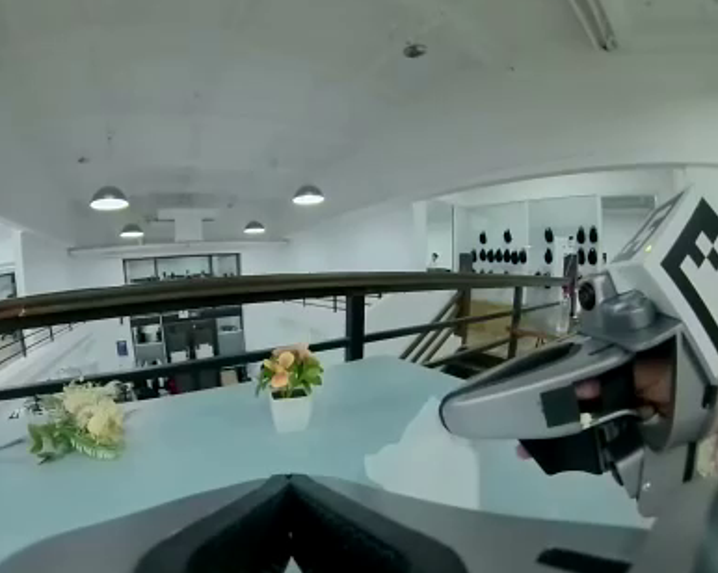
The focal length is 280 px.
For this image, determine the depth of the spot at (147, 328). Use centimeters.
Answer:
565
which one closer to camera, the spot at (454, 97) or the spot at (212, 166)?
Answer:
spot at (454, 97)
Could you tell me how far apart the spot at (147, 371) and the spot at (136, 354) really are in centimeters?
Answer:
691
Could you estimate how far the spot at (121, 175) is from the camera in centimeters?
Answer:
356
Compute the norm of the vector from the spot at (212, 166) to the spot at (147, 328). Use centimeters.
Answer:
438
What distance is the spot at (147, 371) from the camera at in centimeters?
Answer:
55
